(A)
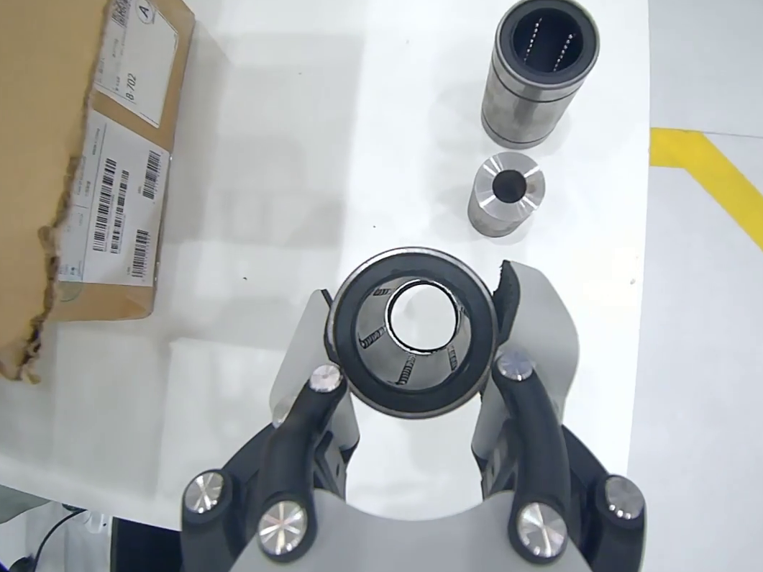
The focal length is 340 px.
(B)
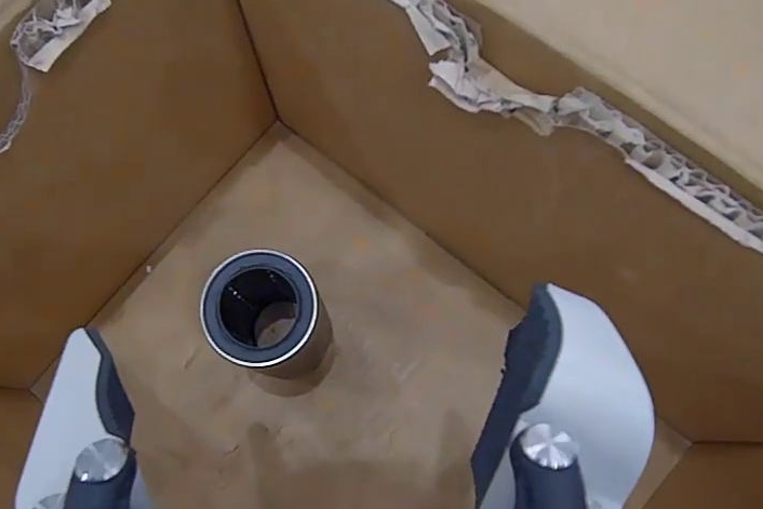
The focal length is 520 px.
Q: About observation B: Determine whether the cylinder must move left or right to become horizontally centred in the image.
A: Right.
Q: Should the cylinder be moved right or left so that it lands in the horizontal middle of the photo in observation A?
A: Left.
